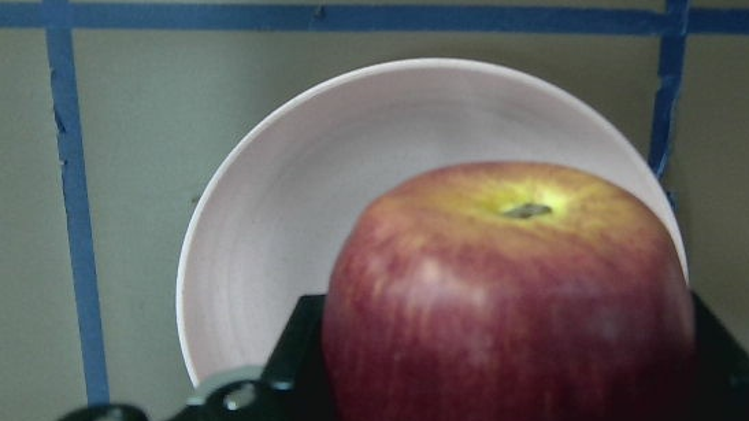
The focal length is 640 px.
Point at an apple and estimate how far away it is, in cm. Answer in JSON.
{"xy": [510, 316], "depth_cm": 10.8}
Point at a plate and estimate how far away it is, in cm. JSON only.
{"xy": [278, 209], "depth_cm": 25.5}
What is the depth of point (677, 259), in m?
0.135
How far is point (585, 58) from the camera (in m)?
0.251
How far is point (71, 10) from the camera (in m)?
0.244
